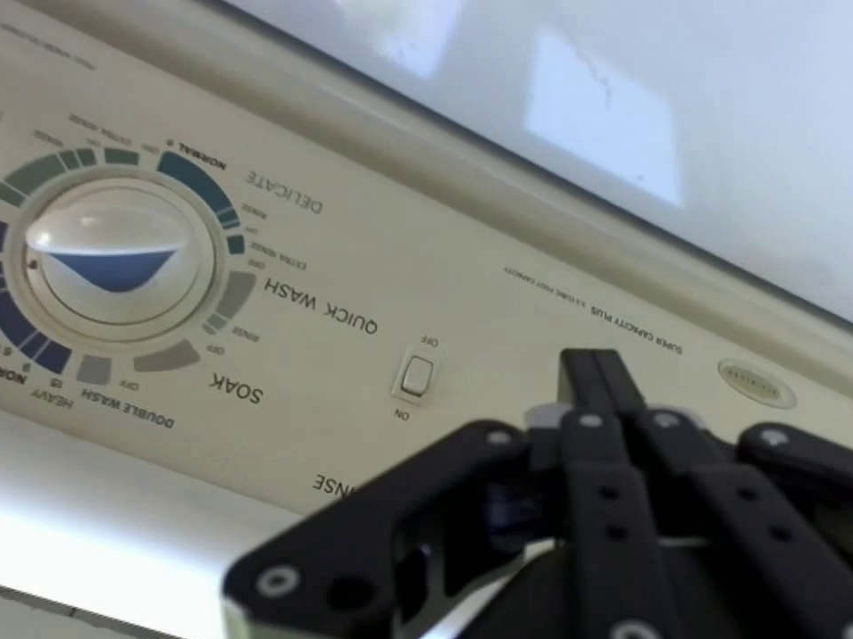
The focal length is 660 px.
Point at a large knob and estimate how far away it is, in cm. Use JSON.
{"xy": [119, 244], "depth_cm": 21.8}
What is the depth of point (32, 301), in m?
0.234
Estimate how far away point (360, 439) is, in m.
0.261
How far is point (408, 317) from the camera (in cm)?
27.6
